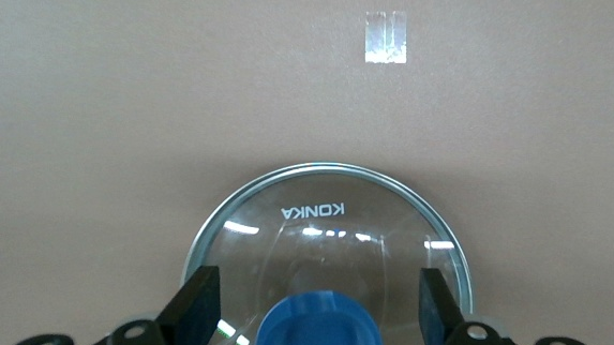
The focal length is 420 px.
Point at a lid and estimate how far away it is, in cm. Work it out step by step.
Position in the image: (339, 227)
Edge pixels: (184, 270), (467, 268)
Span in pixels = √((467 − 184)² + (270 − 268)²) = 283 px
Actual span ≈ 16.7 cm
Distance = focal length × actual span / span in pixels = 420 × 16.7 / 283 = 24.8 cm
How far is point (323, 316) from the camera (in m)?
0.20
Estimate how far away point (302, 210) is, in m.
0.25
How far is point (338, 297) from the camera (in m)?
0.20
